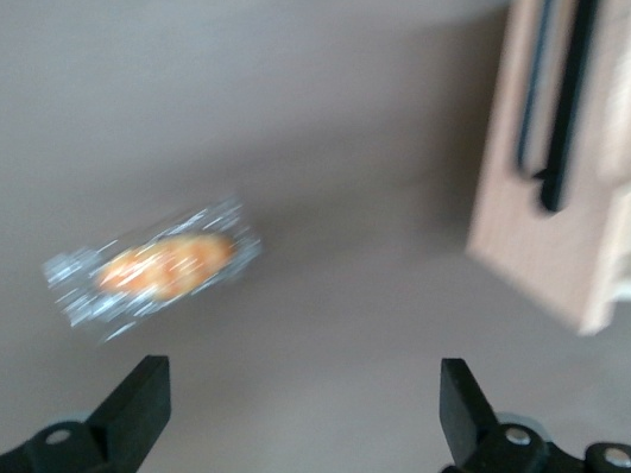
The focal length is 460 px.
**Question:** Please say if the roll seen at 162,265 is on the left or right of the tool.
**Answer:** left

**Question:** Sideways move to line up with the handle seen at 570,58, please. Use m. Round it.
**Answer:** 0.16 meters right

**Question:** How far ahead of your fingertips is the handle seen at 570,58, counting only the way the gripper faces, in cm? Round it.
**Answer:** about 15 centimeters

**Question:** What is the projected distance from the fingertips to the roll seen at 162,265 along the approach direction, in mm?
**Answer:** about 331 millimeters

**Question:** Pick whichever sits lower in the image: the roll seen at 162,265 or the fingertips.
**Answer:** the fingertips

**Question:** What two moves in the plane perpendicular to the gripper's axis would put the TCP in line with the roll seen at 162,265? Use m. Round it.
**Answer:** 0.18 meters left; 0.08 meters down

